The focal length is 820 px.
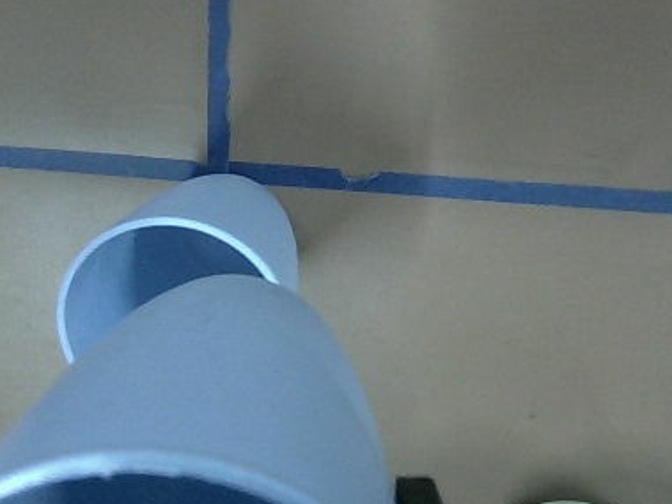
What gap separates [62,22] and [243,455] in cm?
28.0

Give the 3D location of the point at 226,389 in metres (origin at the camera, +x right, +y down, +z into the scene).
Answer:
(-0.018, 0.022, 0.133)

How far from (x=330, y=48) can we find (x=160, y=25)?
72mm

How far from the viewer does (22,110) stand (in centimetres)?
35.8

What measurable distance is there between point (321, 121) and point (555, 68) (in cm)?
9.9

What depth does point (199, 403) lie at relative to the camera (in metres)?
0.126

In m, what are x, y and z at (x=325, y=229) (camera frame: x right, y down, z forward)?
(-0.005, -0.010, 0.367)

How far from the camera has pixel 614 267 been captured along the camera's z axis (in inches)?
14.29

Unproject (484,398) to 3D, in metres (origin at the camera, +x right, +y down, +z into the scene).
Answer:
(0.070, 0.069, 0.389)

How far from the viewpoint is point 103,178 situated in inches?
14.40

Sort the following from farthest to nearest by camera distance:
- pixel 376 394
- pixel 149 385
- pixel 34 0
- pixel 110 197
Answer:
1. pixel 376 394
2. pixel 110 197
3. pixel 34 0
4. pixel 149 385

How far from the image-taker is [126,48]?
0.346 meters

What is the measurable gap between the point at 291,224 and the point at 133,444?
25.7 cm

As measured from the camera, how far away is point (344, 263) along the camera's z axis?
372 mm

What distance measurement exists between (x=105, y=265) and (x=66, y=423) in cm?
17.4

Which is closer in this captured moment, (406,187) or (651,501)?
(406,187)

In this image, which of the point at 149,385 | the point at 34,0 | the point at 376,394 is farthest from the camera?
the point at 376,394

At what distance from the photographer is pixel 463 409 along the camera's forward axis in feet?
1.287

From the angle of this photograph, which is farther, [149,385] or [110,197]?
[110,197]

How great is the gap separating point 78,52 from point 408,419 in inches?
8.82

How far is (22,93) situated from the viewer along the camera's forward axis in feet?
1.165

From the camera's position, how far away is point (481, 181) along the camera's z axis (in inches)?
13.94

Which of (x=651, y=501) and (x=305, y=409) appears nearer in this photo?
(x=305, y=409)
